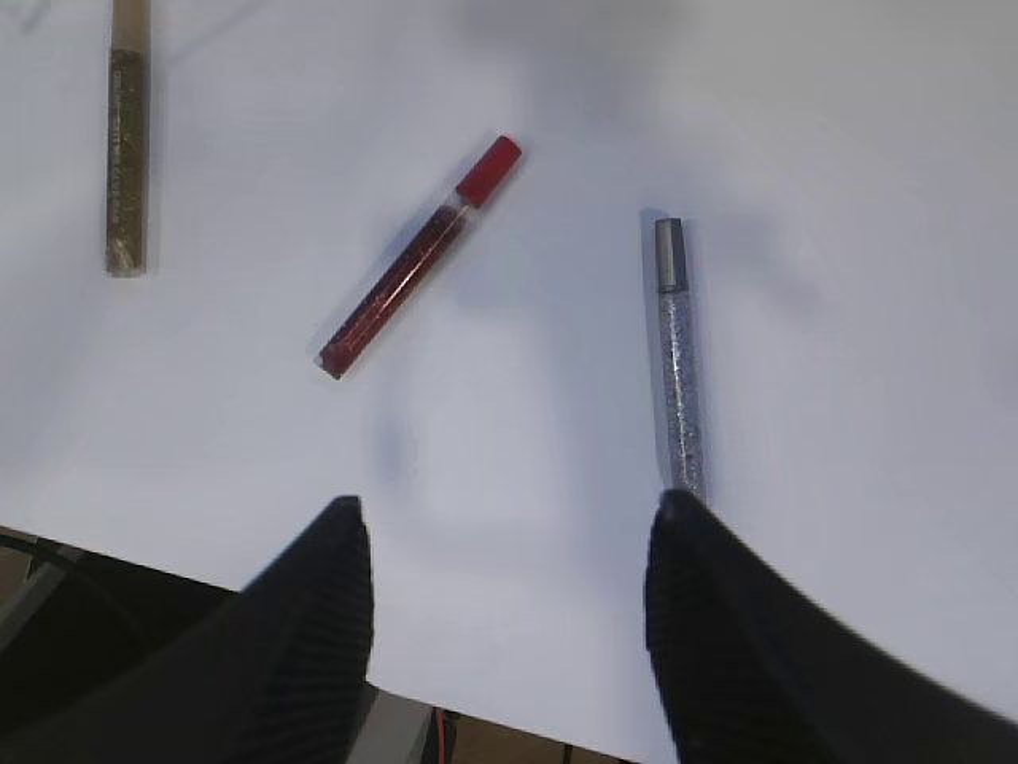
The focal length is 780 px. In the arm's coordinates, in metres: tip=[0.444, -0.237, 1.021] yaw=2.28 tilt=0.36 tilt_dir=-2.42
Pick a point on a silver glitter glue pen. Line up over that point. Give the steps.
Silver glitter glue pen: pixel (673, 279)
Where the gripper would land: (497, 372)
Gap right in the picture ≈ 0.077 m
Gap up in the picture ≈ 0.041 m
Picture right, in the arm's axes = (cos(yaw), sin(yaw)) = (cos(2.28), sin(2.28)) = (-0.651, 0.759)
Picture up, in the arm's axes = (-sin(yaw), cos(yaw)) = (-0.759, -0.651)
Move = gap right × picture right + gap up × picture up = 0.077 × (-0.651, 0.759) + 0.041 × (-0.759, -0.651) = (-0.081, 0.032) m
Goal = tip + move = (0.444, -0.237) + (-0.081, 0.032) = (0.363, -0.205) m
Length of the move = √((-0.081)² + 0.032²) = 0.087 m
Lined up before the move (within 0.02 m)? 0.087 ≥ 0.02, so no
